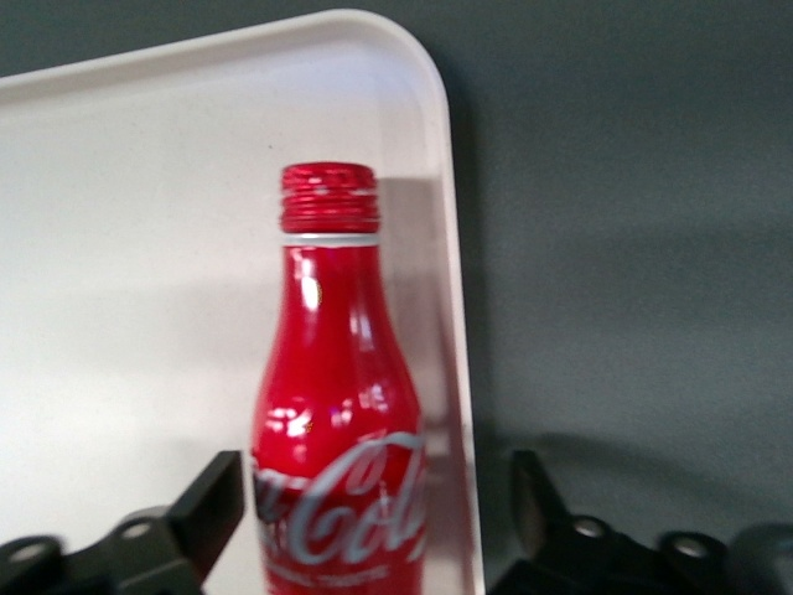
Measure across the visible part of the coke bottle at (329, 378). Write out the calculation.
Physical span ≈ 4.3 cm
Edges: (263, 380), (410, 377)
Apparent span = √((410 - 263)² + (380 - 377)²) = 147 px
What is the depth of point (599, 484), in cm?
16.5
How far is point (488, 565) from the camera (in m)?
0.176
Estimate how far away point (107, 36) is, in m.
0.182
